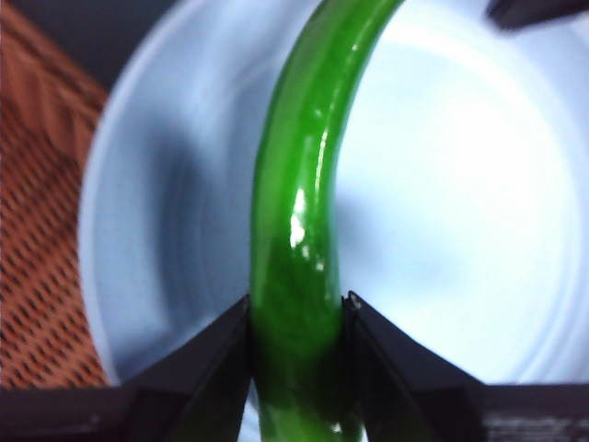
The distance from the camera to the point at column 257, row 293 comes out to 11.2 centimetres.
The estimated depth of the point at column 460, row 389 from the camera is 6.1 centimetres.
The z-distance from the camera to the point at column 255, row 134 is 19.7 centimetres.
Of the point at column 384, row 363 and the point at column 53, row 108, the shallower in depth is the point at column 384, row 363.
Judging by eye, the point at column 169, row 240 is 17.4 centimetres from the camera.
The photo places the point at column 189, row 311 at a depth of 17.5 centimetres.
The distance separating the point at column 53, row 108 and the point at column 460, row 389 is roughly 19.7 centimetres.
